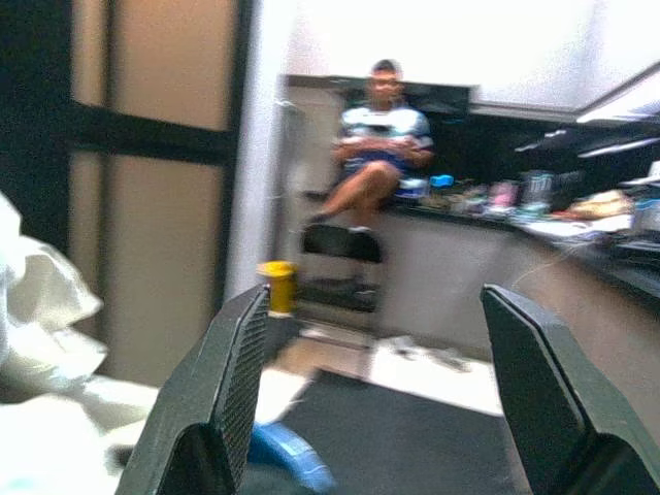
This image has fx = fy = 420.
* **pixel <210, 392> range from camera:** 67 millimeters
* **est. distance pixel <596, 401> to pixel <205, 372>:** 65 millimeters
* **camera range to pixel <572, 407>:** 68 millimeters
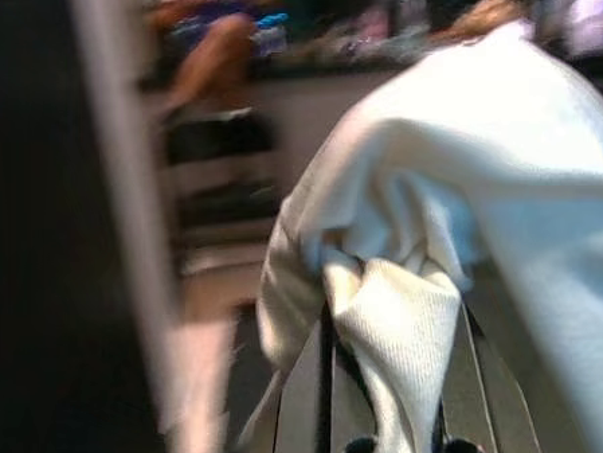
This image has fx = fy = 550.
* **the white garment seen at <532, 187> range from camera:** 89 millimeters
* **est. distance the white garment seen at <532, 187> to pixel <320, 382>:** 47 millimeters
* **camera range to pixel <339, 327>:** 77 millimeters
